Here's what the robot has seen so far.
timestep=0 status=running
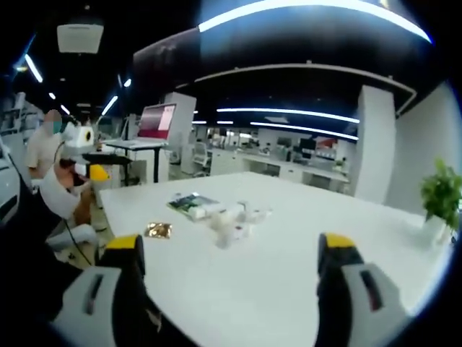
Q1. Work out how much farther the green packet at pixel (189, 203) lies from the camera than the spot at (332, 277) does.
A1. 45.0 cm

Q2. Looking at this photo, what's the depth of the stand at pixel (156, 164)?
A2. 93.9 cm

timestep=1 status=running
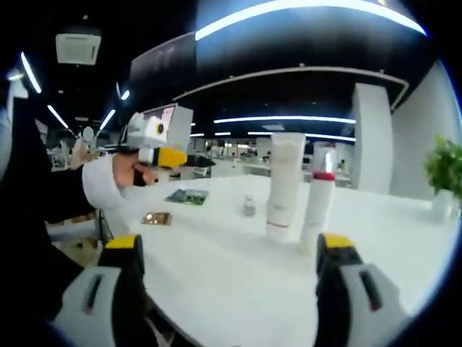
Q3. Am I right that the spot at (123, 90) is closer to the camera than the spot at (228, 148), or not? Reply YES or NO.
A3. YES

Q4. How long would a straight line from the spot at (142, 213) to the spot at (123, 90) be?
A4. 427.5 cm

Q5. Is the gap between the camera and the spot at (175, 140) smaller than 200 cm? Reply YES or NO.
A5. NO

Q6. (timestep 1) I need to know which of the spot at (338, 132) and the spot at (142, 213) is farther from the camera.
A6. the spot at (338, 132)

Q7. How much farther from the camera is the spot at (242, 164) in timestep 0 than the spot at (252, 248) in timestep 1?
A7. 286.6 cm

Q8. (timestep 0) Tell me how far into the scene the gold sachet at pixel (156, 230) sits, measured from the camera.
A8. 31.2 cm

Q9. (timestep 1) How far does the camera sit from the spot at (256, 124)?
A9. 494.9 cm

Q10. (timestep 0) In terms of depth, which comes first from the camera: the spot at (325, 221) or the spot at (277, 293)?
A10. the spot at (277, 293)

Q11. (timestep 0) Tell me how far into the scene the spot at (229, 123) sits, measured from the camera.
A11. 522.2 cm

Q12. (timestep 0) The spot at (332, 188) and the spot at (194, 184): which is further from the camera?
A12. the spot at (332, 188)

